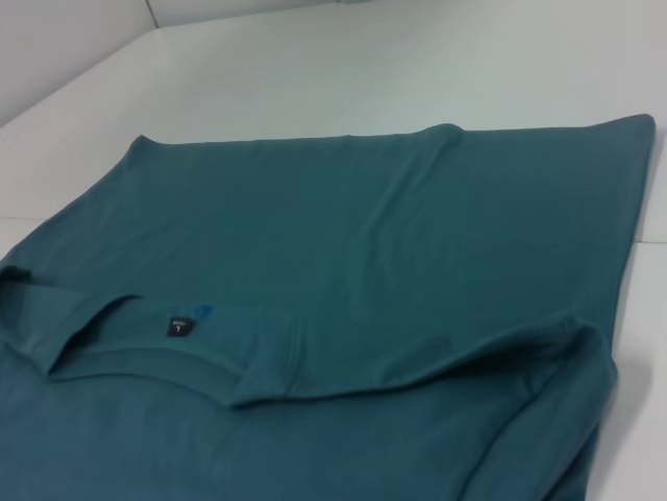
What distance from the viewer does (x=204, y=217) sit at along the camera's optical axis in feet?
1.878

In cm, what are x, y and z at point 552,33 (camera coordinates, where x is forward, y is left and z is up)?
(70.3, -23.5, 24.1)

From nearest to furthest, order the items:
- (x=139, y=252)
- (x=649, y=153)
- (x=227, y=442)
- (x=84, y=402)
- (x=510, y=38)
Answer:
(x=227, y=442) < (x=84, y=402) < (x=649, y=153) < (x=139, y=252) < (x=510, y=38)

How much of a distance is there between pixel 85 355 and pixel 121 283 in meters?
0.084

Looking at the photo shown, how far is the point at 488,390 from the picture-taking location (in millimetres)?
325

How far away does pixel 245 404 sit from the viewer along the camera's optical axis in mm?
365

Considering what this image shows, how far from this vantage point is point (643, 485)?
0.888ft

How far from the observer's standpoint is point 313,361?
379 mm

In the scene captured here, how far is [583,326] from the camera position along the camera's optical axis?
0.321 metres

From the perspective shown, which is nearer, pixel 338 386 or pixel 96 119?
pixel 338 386

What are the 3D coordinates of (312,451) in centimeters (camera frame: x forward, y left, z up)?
(32.5, 1.4, -10.2)

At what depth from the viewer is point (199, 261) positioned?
1.683ft

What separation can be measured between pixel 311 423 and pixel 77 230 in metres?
0.381

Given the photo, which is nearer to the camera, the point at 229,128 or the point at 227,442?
the point at 227,442

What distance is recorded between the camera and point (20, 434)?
0.394m

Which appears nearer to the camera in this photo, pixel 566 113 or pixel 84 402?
pixel 84 402

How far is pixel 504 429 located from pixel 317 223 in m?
0.252

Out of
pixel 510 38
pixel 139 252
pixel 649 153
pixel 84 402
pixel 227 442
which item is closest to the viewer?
pixel 227 442

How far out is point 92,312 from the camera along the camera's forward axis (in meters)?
0.486

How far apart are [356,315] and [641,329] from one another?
0.163m

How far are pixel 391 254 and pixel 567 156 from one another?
0.166 metres

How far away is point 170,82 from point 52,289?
48.7 centimetres

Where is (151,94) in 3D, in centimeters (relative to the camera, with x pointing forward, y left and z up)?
(90.9, 26.8, 22.6)
